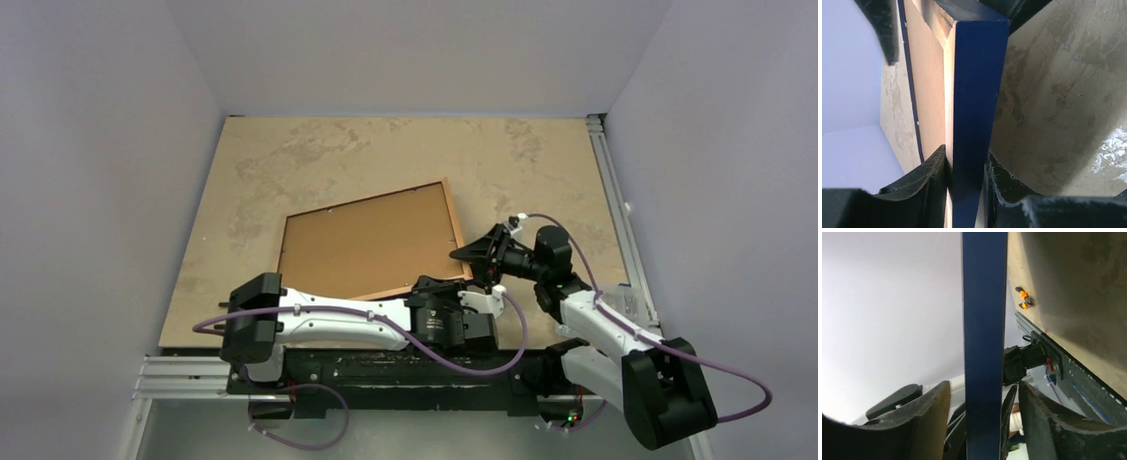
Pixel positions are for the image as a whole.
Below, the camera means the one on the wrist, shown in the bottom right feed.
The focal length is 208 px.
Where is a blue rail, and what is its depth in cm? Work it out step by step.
Pixel: (983, 327)
Edges: (964, 346), (1003, 346)
Apparent span = 1003 − 964 = 39 px
Actual span ≈ 1.9 cm
Depth = focal length × actual span ÷ apparent span = 208 × 1.9 ÷ 39 = 10.1 cm
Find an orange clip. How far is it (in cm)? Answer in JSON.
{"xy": [1024, 296], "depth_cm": 57.6}
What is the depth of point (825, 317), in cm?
73.7
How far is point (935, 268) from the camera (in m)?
0.721
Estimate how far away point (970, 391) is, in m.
0.111
